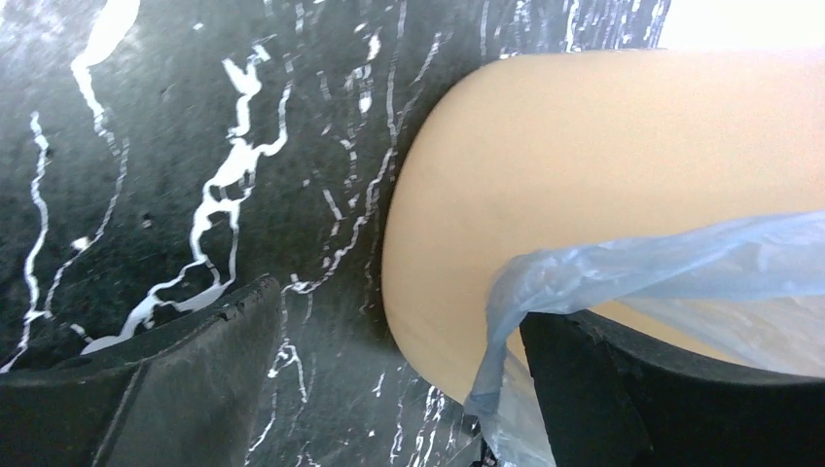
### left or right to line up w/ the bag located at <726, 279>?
For the bag located at <726, 279>, it's right.

